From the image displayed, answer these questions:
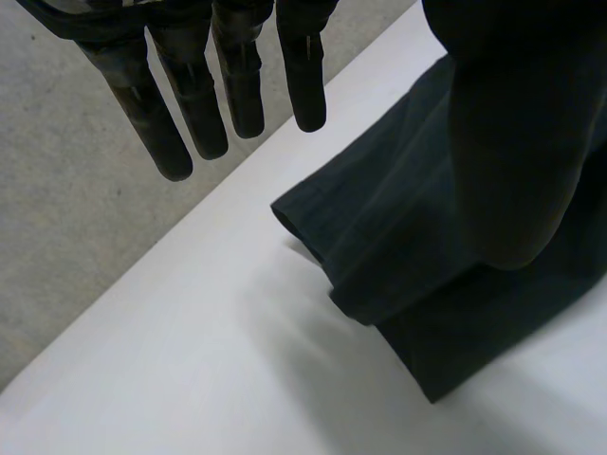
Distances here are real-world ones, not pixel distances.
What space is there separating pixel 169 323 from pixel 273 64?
480mm

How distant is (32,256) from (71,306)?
9.8cm

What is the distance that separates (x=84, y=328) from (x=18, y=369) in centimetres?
13.7

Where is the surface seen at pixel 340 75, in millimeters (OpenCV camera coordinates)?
(68, -297, 710)

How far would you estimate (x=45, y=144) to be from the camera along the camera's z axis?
20.80 inches

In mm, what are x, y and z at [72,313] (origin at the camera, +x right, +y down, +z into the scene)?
(-371, 133, 591)

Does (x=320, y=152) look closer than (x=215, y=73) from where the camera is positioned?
Yes

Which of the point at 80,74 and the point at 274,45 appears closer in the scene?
the point at 80,74

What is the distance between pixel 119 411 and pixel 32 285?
311 mm

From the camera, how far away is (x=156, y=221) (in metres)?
0.625

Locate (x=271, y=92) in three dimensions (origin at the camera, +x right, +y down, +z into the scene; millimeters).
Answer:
(-59, -251, 674)

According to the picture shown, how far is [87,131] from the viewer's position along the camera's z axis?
549 millimetres

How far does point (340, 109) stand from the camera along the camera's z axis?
21.85 inches

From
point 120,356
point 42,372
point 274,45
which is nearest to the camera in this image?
point 120,356

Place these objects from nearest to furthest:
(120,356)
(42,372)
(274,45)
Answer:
1. (120,356)
2. (42,372)
3. (274,45)

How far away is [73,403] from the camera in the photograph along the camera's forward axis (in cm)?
42.4

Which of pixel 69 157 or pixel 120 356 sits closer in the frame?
pixel 120 356

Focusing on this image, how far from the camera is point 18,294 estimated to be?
55.1 centimetres

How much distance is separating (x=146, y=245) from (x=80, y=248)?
9.7cm

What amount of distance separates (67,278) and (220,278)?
12.43 inches

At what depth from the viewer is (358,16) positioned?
725 mm

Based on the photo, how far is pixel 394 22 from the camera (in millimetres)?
760

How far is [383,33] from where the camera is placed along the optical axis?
74.8 centimetres
